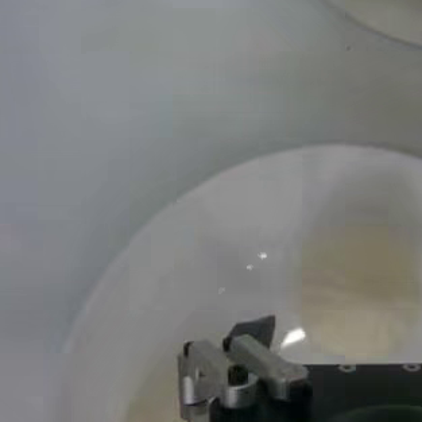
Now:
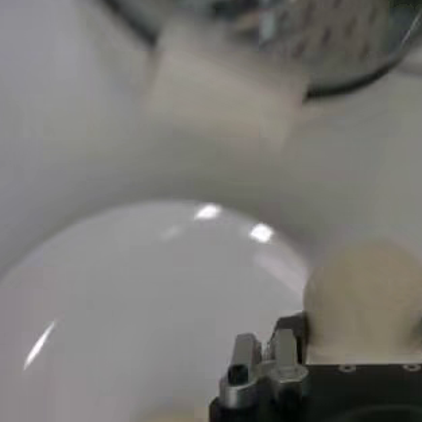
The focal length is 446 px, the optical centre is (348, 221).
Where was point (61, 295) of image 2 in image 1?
[194, 284]
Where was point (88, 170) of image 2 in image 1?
[231, 99]
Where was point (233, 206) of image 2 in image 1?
out of view
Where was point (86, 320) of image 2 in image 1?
[228, 321]
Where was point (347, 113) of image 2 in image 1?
out of view
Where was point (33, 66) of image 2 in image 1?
out of view
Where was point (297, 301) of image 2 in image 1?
out of view
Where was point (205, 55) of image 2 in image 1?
out of view
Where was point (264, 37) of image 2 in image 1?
out of view
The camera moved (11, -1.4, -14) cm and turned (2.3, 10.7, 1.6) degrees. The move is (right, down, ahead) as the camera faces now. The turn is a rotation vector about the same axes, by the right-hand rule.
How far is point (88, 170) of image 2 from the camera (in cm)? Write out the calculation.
Match in image 1: (231, 99)
Lens distortion: small
Corrected for the turn = (231, 99) rotated by (-2.3, -10.7, -1.6) degrees = (135, 115)
Shift in y = 115 - 170 = -55 px
Pixels from centre = 115 - 221 = -106 px
Depth = (focal length × move down - pixels from centre × move ahead) / shift = (446 × (-1.4) - (-106) × (-14)) / (-55) = (-624.4 - 1484) / (-55) = -2108.4 / (-55) = 38.3 cm
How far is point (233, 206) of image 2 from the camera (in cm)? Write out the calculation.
Match in image 1: out of view, so can't triangulate
Depth by eye ≈ 44.0 cm
